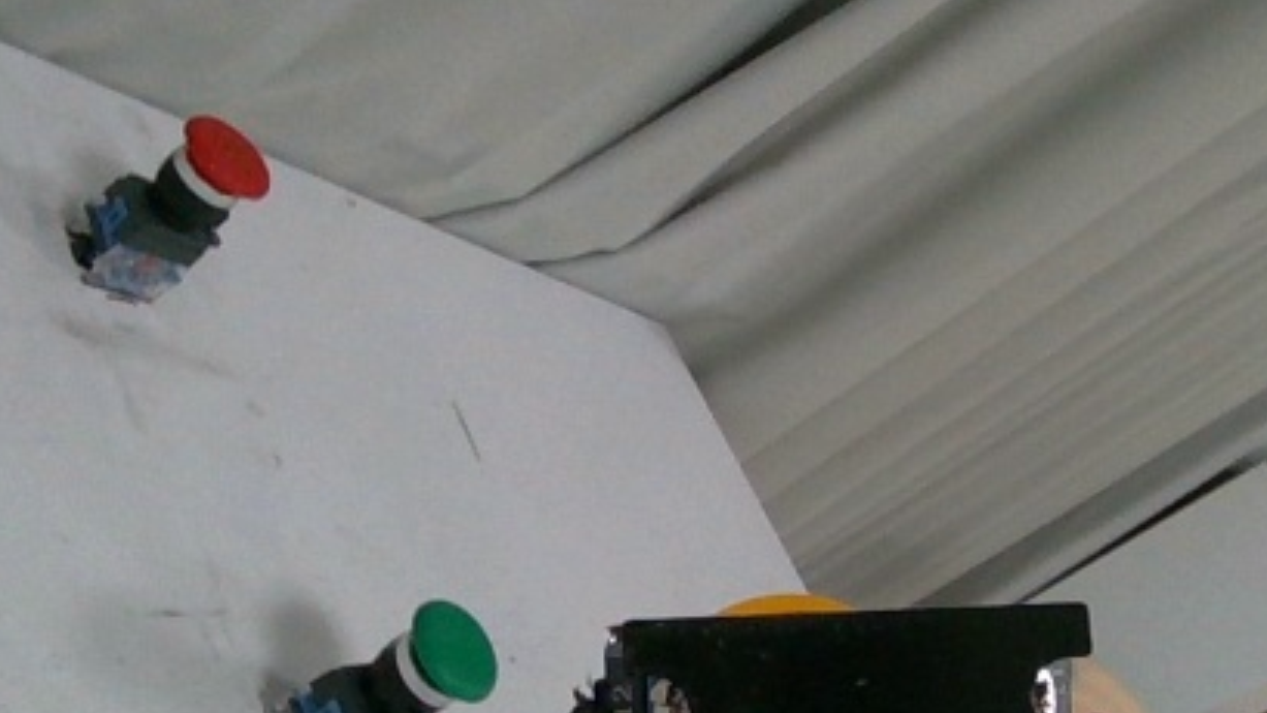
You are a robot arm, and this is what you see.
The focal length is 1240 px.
Input: For a vector drawn from the red-capped button at pixel (224, 153) to the green-capped button at pixel (450, 646) in image coordinates, does its horizontal component point left or right?
Output: right
Input: Which way in the image would the red-capped button at pixel (224, 153) need to slide to cover the green-capped button at pixel (450, 646), right or left?
Output: right
